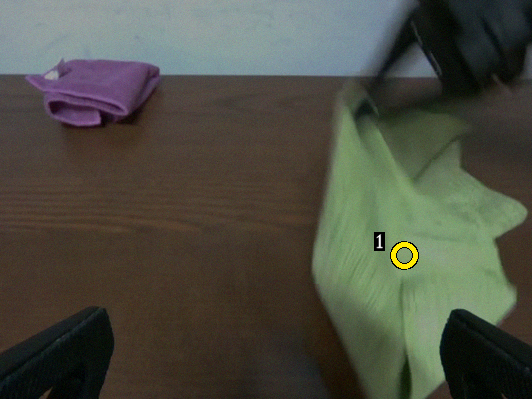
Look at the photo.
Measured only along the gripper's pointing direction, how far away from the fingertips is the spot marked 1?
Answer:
~6.7 inches.
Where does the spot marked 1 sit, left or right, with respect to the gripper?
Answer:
Right.
